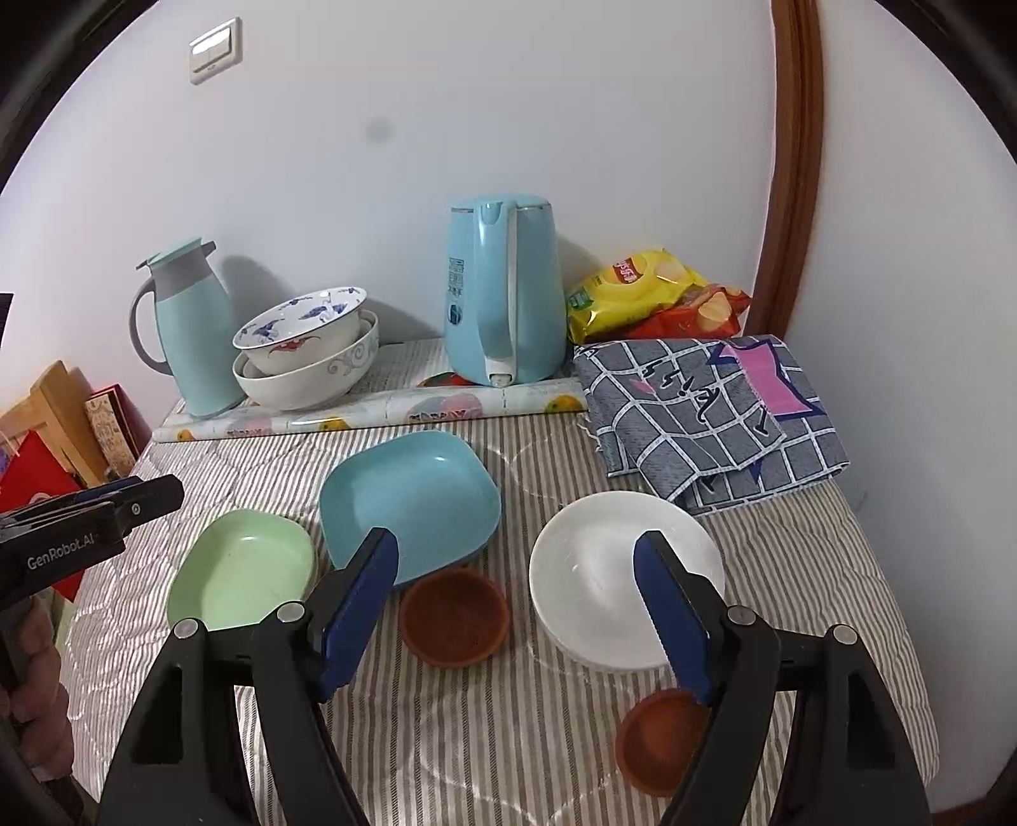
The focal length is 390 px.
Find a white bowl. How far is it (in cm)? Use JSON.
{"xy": [591, 572], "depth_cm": 25.1}
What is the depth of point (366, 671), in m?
0.22
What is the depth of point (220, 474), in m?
0.35
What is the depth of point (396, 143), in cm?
37.1
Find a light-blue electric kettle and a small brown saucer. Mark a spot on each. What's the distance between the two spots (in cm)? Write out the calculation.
Light-blue electric kettle: pixel (502, 293), depth: about 31.1 cm
Small brown saucer: pixel (454, 617), depth: about 23.9 cm
Offset in the image plane: about 24.1 cm
Depth offset = 31.1 - 23.9 = 7.2 cm
Distance = sqrt(offset in the image plane^2 + depth offset^2) = sqrt(24.1^2 + 7.2^2) = 25.2 cm
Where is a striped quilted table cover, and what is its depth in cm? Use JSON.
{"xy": [445, 750], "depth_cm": 17.9}
